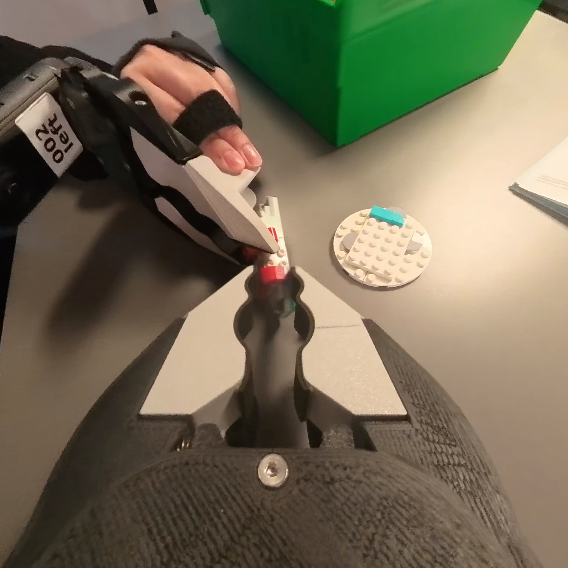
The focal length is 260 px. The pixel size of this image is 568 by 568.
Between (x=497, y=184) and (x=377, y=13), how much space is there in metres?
0.139

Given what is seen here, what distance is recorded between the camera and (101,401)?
0.064 m

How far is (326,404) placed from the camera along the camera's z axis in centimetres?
6.7

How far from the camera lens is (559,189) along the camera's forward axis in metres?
0.183

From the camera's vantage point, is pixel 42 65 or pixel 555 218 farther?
pixel 555 218

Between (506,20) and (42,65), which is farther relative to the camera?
(506,20)

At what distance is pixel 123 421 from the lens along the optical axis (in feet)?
0.197

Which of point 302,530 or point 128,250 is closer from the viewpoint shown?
point 302,530

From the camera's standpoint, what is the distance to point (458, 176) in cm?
20.5

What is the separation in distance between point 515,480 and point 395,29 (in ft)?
0.852

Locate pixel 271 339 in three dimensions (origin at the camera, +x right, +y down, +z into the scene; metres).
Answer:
(-0.009, 0.035, 0.160)

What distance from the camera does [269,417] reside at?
5.49 inches

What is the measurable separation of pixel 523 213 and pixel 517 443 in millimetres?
147

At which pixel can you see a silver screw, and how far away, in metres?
(272, 472), 0.052 metres

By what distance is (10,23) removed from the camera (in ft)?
5.669

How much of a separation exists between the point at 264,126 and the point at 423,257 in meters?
0.200

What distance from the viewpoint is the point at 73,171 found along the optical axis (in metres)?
0.251

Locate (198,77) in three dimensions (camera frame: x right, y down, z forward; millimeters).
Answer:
(-53, -125, 160)
